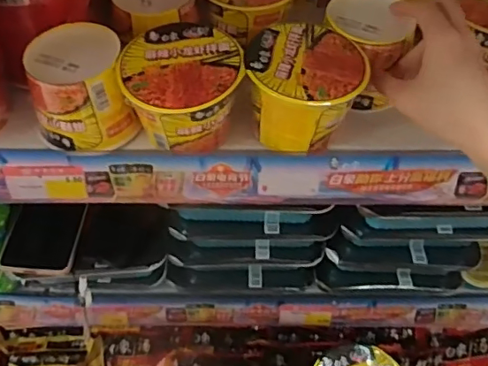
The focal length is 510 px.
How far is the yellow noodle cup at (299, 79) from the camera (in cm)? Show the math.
Opposite edges: (305, 23), (305, 154)
Physical size ~ 11.1 cm
Size in the image = 154 - 23 = 131 px
Depth = focal length * physical size / size in the image = 510 * 11.1 / 131 = 43.2 cm
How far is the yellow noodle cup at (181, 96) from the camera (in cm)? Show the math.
Opposite edges: (182, 24), (182, 153)
Physical size ~ 10.9 cm
Size in the image = 153 - 24 = 129 px
Depth = focal length * physical size / size in the image = 510 * 10.9 / 129 = 43.1 cm
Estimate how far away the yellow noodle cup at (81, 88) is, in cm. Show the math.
Opposite edges: (65, 24), (95, 153)
Physical size ~ 11.2 cm
Size in the image = sqrt((95 - 65)**2 + (153 - 24)**2) = 132 px
Depth = focal length * physical size / size in the image = 510 * 11.2 / 132 = 43.3 cm
